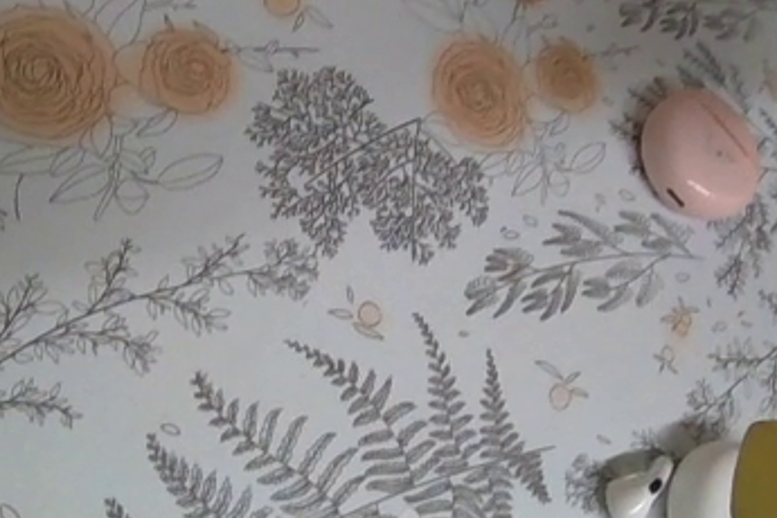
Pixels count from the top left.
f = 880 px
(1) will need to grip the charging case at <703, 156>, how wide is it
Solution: 49 mm
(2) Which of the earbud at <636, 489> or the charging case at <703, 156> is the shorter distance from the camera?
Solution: The earbud
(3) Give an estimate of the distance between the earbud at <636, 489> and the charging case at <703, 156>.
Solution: 120 mm
